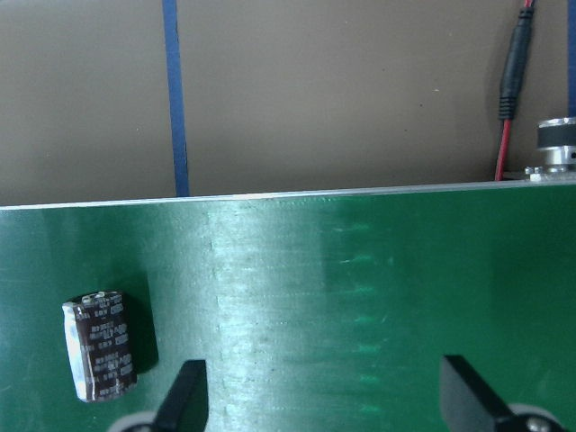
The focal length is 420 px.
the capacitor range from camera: 22 cm
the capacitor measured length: 6 cm
